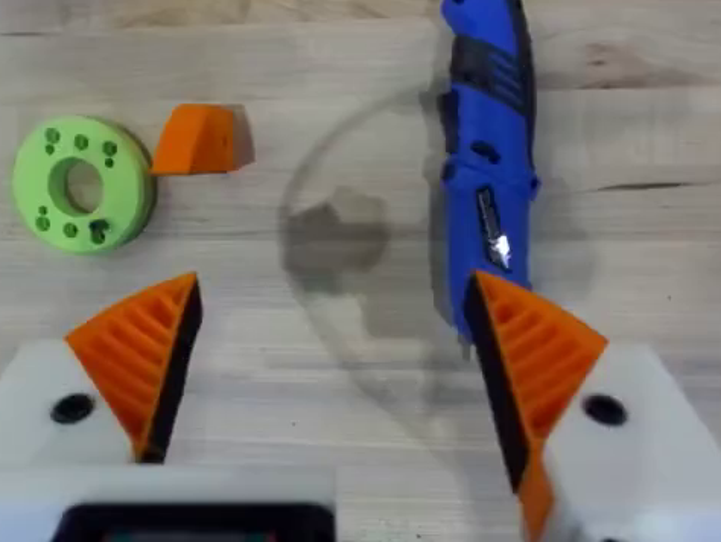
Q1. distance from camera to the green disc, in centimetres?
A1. 35.2 cm

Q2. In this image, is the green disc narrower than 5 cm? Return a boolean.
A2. false

